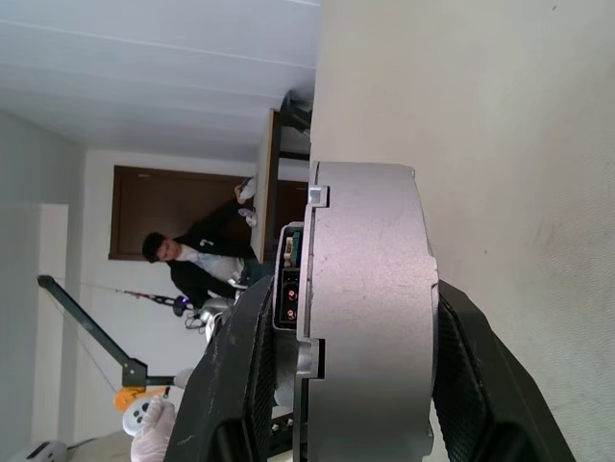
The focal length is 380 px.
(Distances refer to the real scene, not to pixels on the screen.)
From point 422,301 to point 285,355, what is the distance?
33 mm

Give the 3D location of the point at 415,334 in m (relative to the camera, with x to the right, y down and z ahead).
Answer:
(0.022, 0.020, 0.072)

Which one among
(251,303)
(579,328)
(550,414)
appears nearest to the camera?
(550,414)

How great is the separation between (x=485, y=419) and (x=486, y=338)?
0.050 ft

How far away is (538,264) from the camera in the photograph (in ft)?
0.546

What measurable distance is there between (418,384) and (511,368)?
0.017 meters

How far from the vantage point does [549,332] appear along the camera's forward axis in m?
0.160

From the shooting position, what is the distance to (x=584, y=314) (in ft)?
0.476

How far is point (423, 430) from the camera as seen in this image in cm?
7.3

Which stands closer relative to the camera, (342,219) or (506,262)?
(342,219)

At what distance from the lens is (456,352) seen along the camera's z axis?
0.072 m

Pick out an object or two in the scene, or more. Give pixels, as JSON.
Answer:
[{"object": "person", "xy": [193, 254]}]

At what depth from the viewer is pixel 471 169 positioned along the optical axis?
21.3 cm

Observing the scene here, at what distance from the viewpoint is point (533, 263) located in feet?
0.554

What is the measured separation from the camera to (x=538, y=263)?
167mm

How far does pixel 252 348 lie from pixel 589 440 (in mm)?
147

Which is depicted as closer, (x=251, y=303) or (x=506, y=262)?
(x=251, y=303)

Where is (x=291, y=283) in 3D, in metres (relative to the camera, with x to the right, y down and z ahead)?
(-0.003, 0.013, 0.090)
